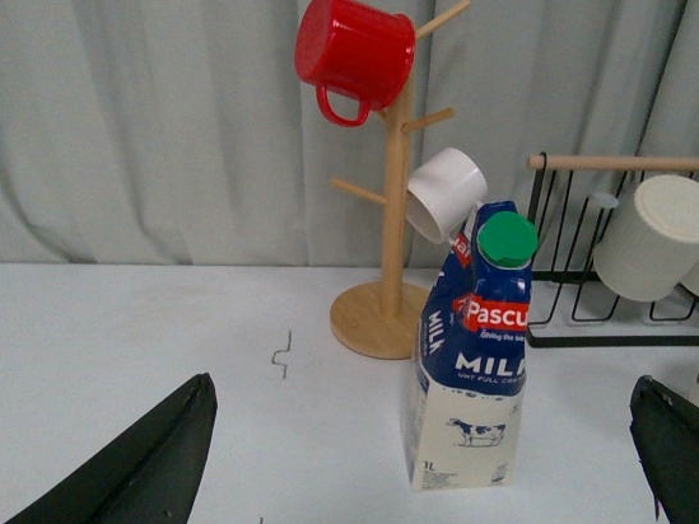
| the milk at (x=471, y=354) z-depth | 28 centimetres |
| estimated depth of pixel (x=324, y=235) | 60 centimetres |
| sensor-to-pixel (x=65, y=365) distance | 49 centimetres |
